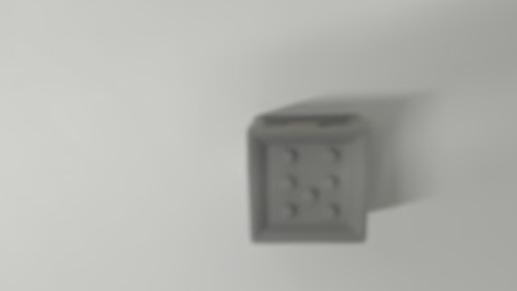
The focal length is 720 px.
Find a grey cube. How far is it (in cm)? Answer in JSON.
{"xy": [309, 157], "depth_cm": 32.6}
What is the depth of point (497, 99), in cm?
36.7
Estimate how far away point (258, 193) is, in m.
0.330
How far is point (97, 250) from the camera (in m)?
0.393
